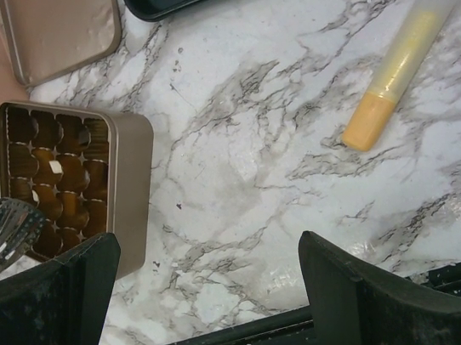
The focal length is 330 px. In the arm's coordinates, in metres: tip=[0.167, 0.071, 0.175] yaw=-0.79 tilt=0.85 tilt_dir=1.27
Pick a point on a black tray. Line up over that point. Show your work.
Black tray: at (150, 6)
Where the gripper would land: (305, 195)
Error right in the picture ≈ -0.151 m
Error up in the picture ≈ 0.183 m
Picture right, in the arm's axes = (cos(yaw), sin(yaw)) = (cos(-0.79), sin(-0.79)) = (0.704, -0.710)
Picture up, in the arm's axes = (-sin(yaw), cos(yaw)) = (0.710, 0.704)
Move = error right × picture right + error up × picture up = -0.151 × (0.704, -0.710) + 0.183 × (0.710, 0.704) = (0.024, 0.236) m
New position = tip + move = (0.167, 0.071) + (0.024, 0.236) = (0.191, 0.307) m
Distance to move = √(0.024² + 0.236²) = 0.237 m
Lined up before the move (within 0.02 m)? 0.237 ≥ 0.02, so no
